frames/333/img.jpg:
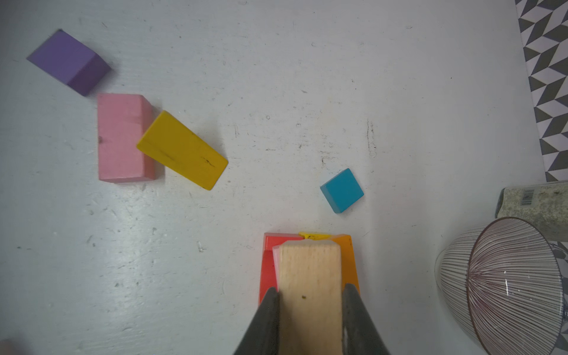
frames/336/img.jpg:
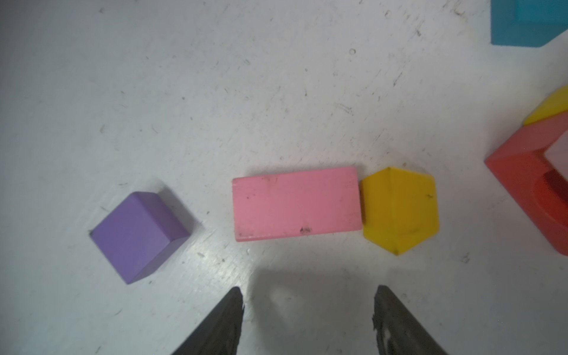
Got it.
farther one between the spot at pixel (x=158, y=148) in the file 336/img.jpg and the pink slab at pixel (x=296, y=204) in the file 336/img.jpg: the spot at pixel (x=158, y=148) in the file 336/img.jpg
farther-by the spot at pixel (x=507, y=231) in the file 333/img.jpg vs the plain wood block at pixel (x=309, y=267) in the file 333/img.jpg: 0.100m
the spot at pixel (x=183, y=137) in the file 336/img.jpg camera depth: 0.108m
